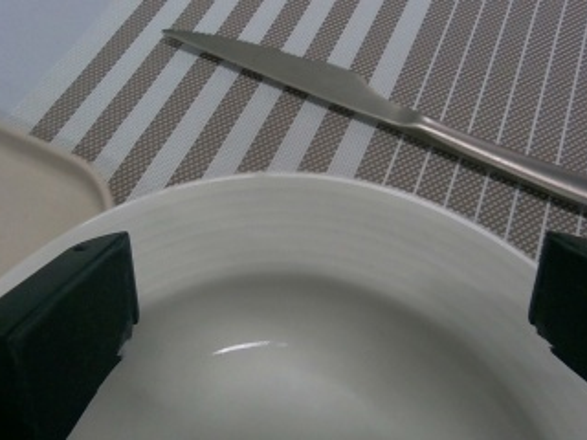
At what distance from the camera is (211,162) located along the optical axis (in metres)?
0.165

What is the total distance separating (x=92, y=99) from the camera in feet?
0.582

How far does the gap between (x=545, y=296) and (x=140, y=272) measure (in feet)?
0.339

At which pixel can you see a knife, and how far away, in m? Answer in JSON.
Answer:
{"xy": [419, 118], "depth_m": 0.169}

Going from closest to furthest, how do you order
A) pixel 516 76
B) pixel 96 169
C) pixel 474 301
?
1. pixel 474 301
2. pixel 96 169
3. pixel 516 76

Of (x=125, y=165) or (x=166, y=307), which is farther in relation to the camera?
(x=125, y=165)

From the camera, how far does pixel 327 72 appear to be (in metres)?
0.181

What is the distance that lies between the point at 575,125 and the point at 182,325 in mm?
182

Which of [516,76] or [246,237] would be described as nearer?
[246,237]

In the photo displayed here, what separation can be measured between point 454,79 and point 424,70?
1.4cm

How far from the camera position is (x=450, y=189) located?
0.161 meters

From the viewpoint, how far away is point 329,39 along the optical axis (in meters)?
0.192

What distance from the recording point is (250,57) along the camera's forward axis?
184mm

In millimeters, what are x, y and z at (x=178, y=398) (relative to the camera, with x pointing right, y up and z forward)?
(-35, -55, 123)

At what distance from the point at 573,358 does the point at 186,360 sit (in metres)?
0.101

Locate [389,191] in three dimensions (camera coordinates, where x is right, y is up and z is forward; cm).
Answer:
(2.9, 0.9, 12.1)

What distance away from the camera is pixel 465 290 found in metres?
0.114

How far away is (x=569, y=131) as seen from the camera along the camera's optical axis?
0.173 meters
